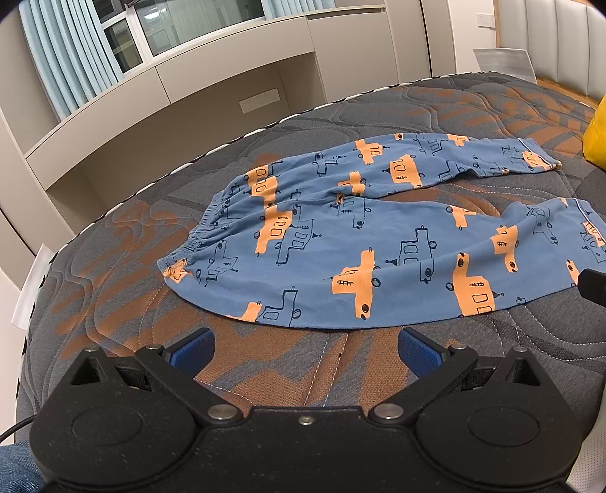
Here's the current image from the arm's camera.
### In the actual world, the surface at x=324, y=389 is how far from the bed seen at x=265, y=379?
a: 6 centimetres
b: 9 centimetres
a

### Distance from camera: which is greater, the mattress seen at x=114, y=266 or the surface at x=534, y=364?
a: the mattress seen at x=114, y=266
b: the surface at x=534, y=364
a

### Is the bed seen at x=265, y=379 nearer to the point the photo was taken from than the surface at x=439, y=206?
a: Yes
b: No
a

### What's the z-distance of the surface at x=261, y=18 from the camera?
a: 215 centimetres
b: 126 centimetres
b

